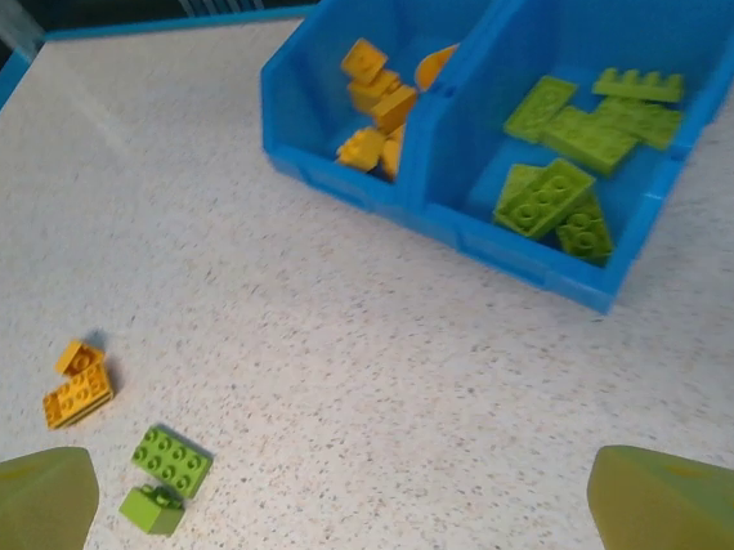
Which side of the orange lego @ 89,389 needs a block so the green brick @ 550,93 can't slide sideways into it, right or left, from the camera's view?
Answer:
Right.
Which side of the frame, right or left, would you cut away to lose the orange lego @ 89,389 while keeping the green brick @ 550,93?
Answer:
Left.
Is the pixel column number of the blue tray @ 524,25 higher than that of the image's centre column?
Answer:
Yes.
If the camera were level and pointing due north, would the blue tray @ 524,25 be toward the west or east?
Answer:
East.
